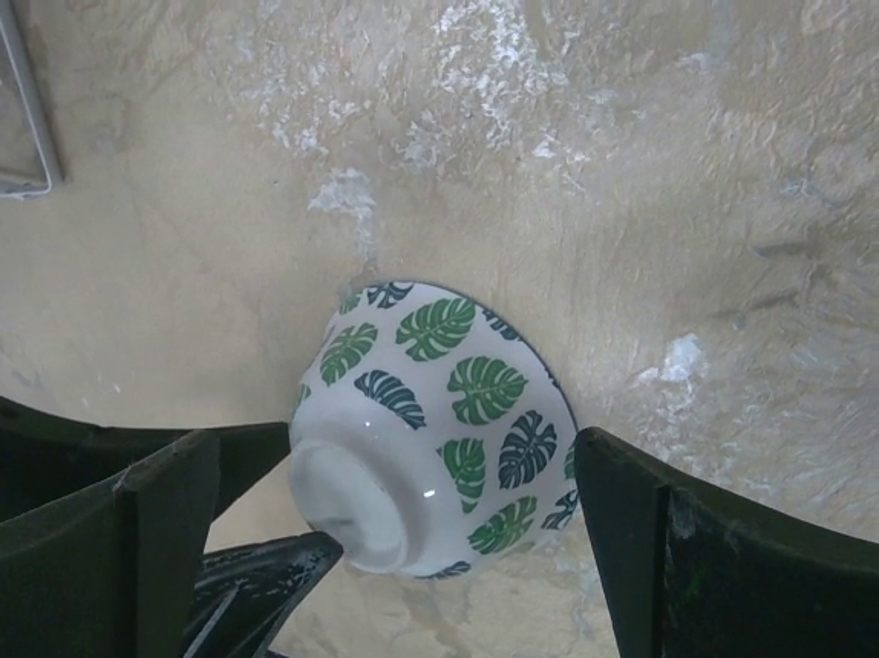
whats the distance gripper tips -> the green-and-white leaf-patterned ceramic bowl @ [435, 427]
approx 3.6 centimeters
